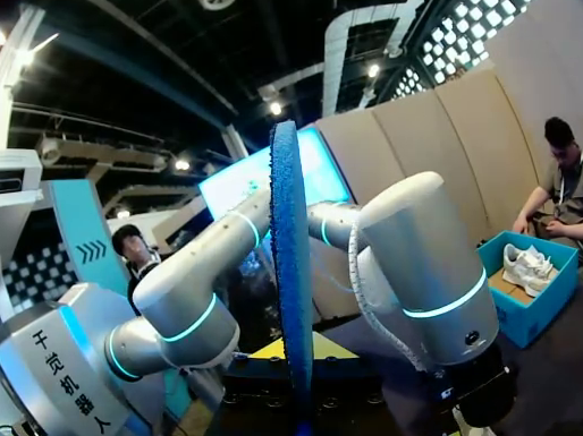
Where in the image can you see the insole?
[290, 308]

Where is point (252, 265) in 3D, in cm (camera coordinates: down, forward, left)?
(45.6, 226.5, 38.2)

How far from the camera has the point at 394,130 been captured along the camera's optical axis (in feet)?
6.784

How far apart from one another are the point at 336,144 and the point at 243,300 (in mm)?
1733

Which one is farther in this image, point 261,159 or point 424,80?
point 424,80

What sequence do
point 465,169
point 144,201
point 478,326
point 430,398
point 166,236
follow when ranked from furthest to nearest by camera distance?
point 144,201
point 166,236
point 465,169
point 430,398
point 478,326

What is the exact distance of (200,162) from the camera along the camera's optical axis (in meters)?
5.928

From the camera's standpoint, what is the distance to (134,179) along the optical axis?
515.9 cm

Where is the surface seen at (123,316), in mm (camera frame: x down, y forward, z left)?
(210, 414, 393)

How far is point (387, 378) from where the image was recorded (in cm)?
52.1

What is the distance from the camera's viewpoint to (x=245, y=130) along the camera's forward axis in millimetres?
6038

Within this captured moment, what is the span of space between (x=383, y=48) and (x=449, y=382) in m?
6.678

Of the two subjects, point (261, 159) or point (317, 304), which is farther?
point (317, 304)

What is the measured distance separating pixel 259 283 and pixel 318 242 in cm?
72.8

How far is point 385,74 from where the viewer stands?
5.248 metres

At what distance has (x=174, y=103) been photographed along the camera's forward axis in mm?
4215

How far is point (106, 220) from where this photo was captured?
6.968ft

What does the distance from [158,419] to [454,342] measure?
2.002 feet
